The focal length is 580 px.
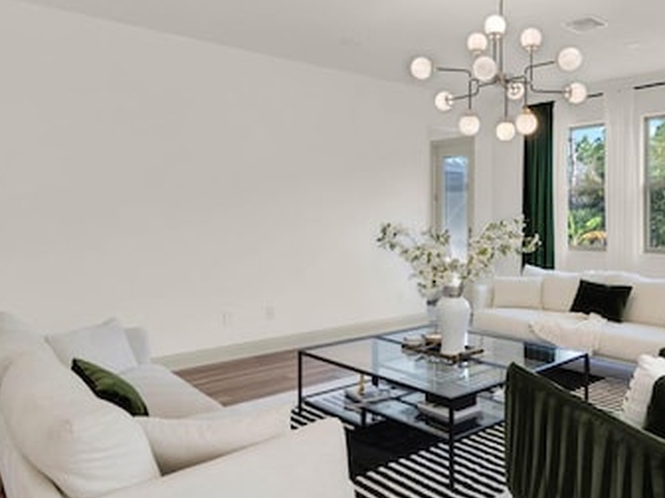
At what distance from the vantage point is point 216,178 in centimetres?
555

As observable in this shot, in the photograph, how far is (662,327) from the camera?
13.5 feet

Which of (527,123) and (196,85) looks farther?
(196,85)

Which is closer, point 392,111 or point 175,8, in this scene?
point 175,8

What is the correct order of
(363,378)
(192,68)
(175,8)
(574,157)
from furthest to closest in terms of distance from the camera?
(574,157)
(192,68)
(175,8)
(363,378)

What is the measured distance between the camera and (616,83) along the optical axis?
18.9 ft

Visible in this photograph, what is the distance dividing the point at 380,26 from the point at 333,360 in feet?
8.59

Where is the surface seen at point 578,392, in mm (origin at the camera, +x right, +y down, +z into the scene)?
(1735, 1013, 3879)

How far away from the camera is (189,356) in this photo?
17.6 feet

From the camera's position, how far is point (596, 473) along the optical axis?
163 cm

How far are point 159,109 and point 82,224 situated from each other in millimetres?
1115

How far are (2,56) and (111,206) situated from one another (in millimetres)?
1257

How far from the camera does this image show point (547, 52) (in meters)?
4.82

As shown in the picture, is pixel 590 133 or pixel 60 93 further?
pixel 590 133

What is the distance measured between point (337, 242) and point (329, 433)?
432 cm

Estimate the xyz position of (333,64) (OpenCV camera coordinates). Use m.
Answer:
(0.04, -1.87, 5.92)

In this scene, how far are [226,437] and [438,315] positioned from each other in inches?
77.9

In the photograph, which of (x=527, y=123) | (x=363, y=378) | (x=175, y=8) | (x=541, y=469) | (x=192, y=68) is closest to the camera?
(x=541, y=469)

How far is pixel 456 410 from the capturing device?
319 cm

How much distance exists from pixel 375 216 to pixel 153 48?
2721mm

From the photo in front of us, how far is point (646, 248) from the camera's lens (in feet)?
18.5

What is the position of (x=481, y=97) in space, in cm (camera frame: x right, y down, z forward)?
(188, -190, 701)

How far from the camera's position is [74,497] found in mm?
1726
